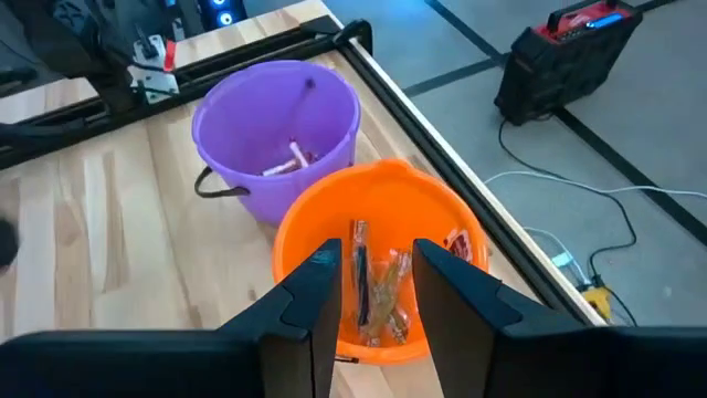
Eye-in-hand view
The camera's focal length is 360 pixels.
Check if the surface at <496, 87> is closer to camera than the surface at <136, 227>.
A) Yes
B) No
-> B
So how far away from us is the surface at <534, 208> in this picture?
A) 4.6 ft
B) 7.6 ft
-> A
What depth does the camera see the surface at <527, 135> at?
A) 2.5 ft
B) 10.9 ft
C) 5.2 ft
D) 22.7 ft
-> C
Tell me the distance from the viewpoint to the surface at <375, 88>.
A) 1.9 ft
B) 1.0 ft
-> A
